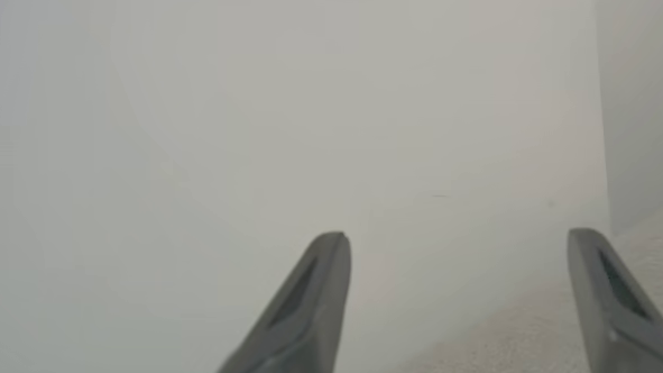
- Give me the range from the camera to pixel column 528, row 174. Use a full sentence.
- The z-distance from the camera to pixel column 528, row 174 is 56.5 cm.
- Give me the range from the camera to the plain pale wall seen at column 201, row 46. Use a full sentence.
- The z-distance from the camera to the plain pale wall seen at column 201, row 46 is 41.6 cm.
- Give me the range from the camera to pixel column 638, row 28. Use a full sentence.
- The z-distance from the camera to pixel column 638, row 28 is 62.2 cm.
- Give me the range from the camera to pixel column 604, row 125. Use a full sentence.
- The z-distance from the camera to pixel column 604, row 125 is 62.0 cm.
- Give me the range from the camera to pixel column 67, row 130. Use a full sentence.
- The z-distance from the camera to pixel column 67, row 130 is 39.5 cm.
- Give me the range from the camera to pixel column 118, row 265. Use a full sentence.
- The z-distance from the camera to pixel column 118, row 265 is 42.2 cm.
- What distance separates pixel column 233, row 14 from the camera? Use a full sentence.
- The distance from the camera to pixel column 233, row 14 is 42.0 cm.
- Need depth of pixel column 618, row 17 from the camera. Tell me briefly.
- Pixel column 618, row 17 sits 60.4 cm from the camera.
